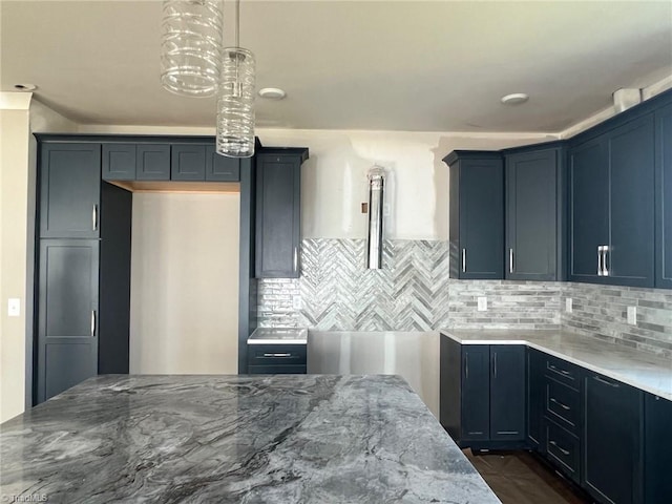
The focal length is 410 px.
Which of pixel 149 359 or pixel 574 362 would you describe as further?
pixel 149 359

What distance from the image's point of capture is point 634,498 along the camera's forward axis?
215 centimetres

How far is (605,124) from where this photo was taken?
9.52 ft

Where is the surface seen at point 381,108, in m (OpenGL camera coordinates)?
(0.38, 1.20, -3.41)

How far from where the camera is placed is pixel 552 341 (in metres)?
3.32

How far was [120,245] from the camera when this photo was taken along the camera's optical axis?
148 inches

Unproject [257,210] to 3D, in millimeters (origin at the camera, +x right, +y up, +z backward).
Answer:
(-699, 370, -3650)

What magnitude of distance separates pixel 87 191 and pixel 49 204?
12.3 inches

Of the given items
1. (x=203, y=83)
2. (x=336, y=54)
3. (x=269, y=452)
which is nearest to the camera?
(x=269, y=452)

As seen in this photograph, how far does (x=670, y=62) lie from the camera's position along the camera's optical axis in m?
2.59

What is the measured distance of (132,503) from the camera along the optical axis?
3.26ft

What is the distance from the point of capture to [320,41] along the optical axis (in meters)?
2.39

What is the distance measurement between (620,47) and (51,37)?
131 inches

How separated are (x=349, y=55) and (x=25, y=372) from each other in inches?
135

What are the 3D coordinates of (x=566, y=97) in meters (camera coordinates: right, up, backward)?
(1.78, 1.19, -3.15)

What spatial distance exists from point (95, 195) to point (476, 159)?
130 inches

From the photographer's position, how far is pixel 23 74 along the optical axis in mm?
2861

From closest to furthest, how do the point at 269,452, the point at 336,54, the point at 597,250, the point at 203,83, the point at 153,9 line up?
the point at 269,452, the point at 203,83, the point at 153,9, the point at 336,54, the point at 597,250

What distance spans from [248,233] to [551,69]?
2497 millimetres

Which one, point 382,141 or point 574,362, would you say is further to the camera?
point 382,141

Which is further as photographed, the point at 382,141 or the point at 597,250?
the point at 382,141

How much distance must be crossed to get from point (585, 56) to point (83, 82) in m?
3.42

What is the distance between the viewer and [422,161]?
405 centimetres
